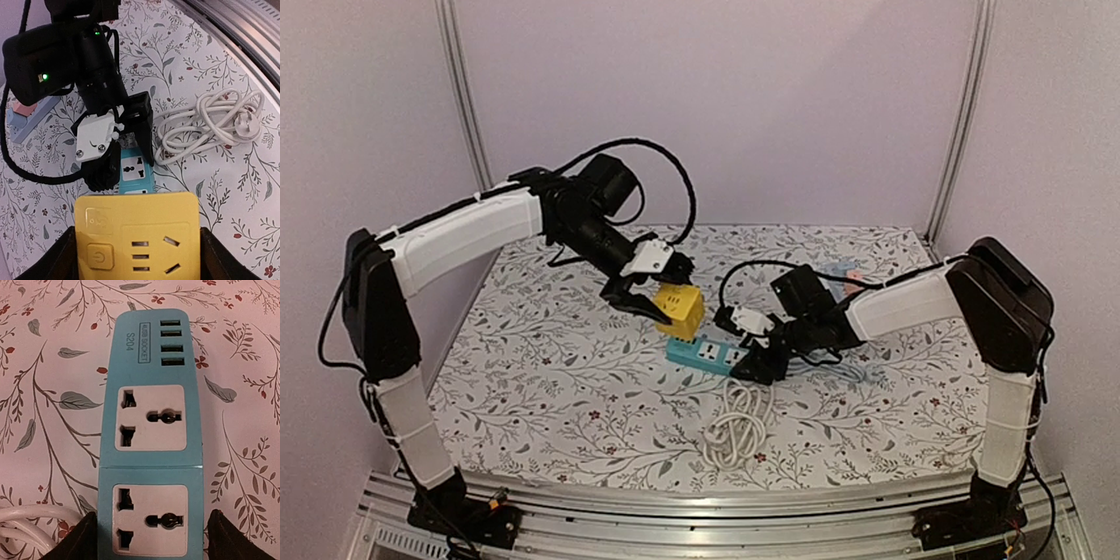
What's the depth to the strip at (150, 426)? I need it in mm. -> Approximately 94 mm
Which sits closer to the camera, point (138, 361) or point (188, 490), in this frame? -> Point (188, 490)
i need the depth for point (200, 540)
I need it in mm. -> Approximately 73 mm
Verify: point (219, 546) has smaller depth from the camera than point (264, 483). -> Yes
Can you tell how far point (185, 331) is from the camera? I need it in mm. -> Approximately 113 mm
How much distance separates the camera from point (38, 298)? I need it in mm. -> Approximately 179 mm
